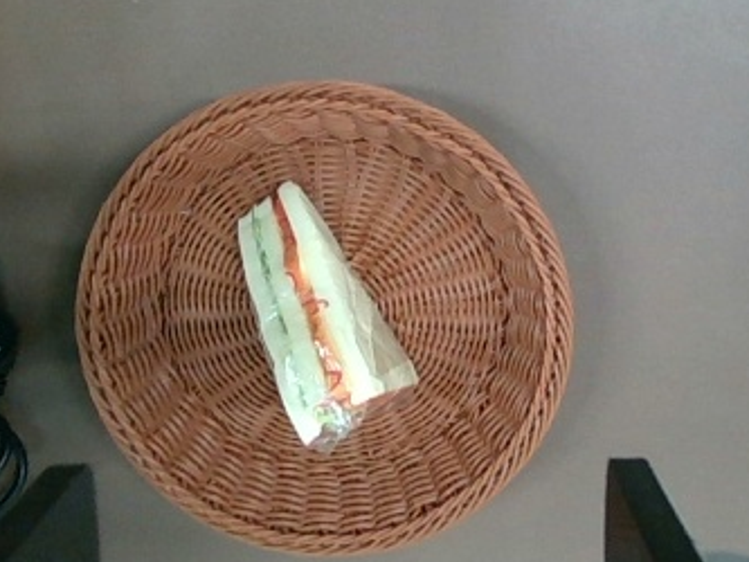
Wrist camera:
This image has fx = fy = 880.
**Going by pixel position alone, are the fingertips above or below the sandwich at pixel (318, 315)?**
The fingertips appear below the sandwich at pixel (318, 315) in the picture.

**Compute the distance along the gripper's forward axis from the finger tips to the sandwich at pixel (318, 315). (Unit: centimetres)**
Roughly 30.0 cm ahead of the tips.

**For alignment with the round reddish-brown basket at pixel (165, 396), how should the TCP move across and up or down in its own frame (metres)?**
The sideways and vertical offset from the gripper's axis to the round reddish-brown basket at pixel (165, 396) is 0.175 m to the left and 0.146 m down.

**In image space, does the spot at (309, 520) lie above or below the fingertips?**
The spot at (309, 520) appears below the fingertips in the picture.

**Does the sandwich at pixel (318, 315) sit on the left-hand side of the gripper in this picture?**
Yes

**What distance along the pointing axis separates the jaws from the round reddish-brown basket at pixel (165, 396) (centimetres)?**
36.9 cm forward.

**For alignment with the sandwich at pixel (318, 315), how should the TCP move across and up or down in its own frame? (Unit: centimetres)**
To line the gripper up with the sandwich at pixel (318, 315) in its own frame, it should move 6.5 cm to the left and 7.0 cm down.

